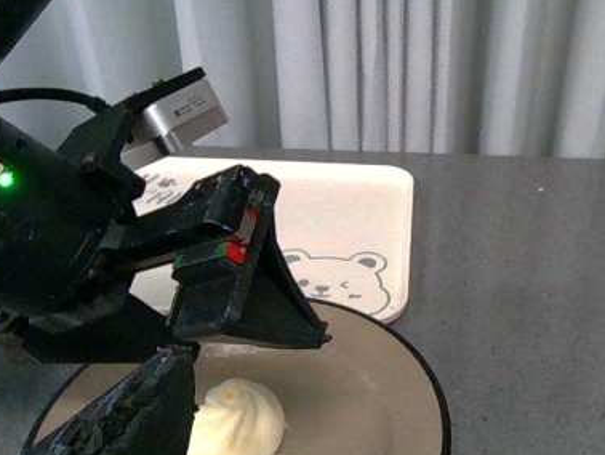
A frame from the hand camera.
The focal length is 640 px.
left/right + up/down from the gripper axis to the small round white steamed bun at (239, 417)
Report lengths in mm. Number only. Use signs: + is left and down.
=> 87, 187
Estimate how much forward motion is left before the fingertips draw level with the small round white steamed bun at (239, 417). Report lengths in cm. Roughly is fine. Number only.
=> 16
